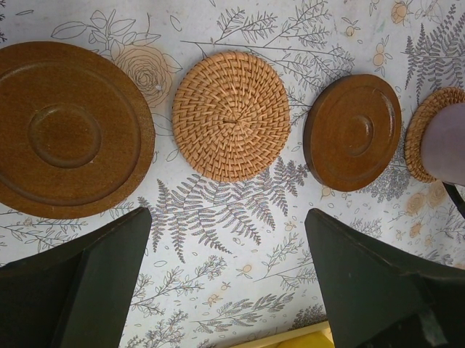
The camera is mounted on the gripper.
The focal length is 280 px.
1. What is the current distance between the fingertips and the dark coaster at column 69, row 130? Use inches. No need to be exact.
5 in in a straight line.
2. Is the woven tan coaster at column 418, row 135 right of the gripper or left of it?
Right!
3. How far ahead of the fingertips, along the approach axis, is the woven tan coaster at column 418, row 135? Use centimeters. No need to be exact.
Around 15 cm forward.
